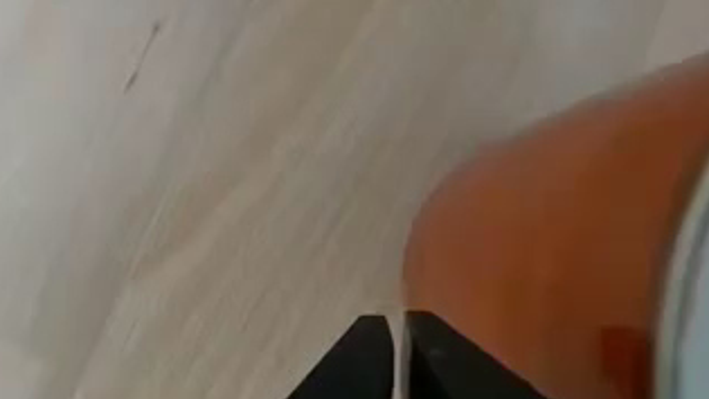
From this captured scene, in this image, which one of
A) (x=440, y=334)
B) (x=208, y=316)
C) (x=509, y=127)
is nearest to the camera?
(x=440, y=334)

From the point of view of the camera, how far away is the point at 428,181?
20.0 cm

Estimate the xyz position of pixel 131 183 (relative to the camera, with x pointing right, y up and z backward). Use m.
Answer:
(-0.068, 0.005, -0.221)

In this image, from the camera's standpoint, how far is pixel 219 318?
18.5cm

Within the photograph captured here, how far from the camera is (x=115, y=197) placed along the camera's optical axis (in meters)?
0.220

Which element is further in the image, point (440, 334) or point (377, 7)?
point (377, 7)

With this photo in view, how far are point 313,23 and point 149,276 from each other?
0.078m

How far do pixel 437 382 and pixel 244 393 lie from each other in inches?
4.56

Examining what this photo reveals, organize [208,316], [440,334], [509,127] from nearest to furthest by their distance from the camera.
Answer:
[440,334] → [208,316] → [509,127]

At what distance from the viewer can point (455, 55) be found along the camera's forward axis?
0.663 feet

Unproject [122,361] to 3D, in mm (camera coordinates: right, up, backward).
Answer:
(-58, -40, -178)

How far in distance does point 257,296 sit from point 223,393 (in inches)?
1.03

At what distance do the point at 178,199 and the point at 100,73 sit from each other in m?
0.062

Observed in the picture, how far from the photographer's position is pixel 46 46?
0.215 meters

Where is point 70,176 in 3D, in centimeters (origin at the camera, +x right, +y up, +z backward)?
(-8.6, 0.7, -21.7)

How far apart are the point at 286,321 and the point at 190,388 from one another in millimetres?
30

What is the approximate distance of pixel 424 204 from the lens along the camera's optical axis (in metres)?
0.199

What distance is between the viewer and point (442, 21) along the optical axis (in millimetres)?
201

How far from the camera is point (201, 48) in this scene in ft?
0.743

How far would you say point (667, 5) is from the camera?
0.721 feet

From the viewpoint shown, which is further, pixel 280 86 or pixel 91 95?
pixel 91 95

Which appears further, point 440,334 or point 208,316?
point 208,316

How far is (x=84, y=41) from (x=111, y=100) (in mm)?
19
